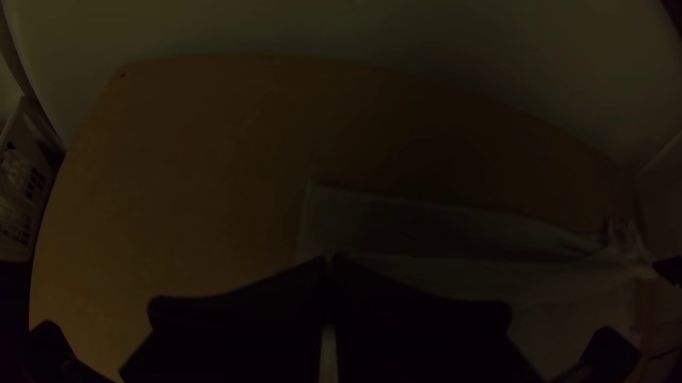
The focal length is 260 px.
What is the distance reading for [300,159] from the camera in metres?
0.198

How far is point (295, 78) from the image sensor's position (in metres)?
0.241

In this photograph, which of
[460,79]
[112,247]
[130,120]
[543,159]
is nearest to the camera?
[112,247]

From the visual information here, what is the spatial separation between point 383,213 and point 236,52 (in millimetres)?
264

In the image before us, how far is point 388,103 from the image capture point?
245mm

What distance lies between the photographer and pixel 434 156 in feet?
0.732

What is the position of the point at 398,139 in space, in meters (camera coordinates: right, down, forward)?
(0.051, -0.046, 0.225)

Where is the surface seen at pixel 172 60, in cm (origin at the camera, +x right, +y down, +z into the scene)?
(-20.3, -16.2, 23.5)

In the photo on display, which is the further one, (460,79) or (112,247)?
(460,79)

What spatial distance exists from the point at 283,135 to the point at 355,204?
86 mm

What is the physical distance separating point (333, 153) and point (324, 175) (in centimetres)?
2.3

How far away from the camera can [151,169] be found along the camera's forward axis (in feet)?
0.565

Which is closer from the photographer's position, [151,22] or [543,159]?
[151,22]

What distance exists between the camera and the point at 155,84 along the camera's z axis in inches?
8.45

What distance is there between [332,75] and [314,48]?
0.060 m

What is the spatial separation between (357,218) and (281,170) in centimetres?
6.9

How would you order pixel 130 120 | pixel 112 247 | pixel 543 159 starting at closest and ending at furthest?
pixel 112 247 < pixel 130 120 < pixel 543 159

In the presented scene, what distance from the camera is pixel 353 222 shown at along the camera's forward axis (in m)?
0.167

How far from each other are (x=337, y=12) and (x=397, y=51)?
89 mm

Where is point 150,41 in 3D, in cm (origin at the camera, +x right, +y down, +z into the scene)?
(-24.7, -20.1, 22.4)

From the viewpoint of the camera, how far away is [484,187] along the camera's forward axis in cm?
21.9

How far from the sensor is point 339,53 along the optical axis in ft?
0.927

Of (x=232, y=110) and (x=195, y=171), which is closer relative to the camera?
(x=195, y=171)
